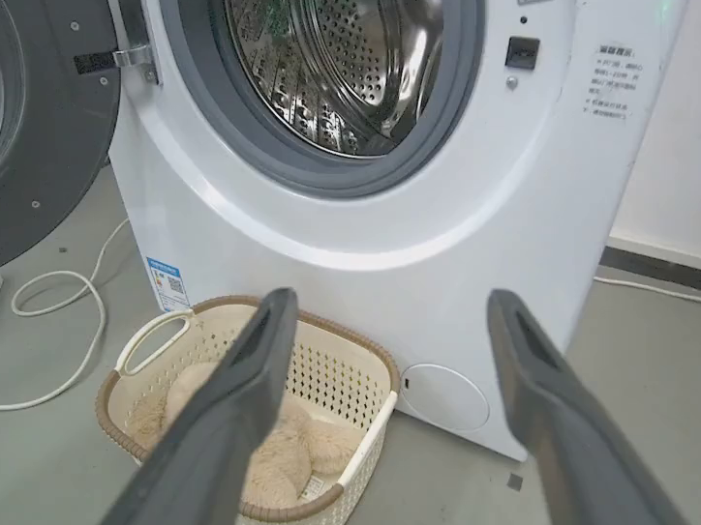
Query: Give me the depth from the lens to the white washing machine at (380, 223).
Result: 19.7 inches.
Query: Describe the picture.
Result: Two dark gripper fingers are in front of an open white front-loading washing machine, with a cream basket holding a fluffy beige item on the grey floor.
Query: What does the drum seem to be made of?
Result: It looks like shiny, perforated metal.
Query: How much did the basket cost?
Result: Can't tell from the photo.
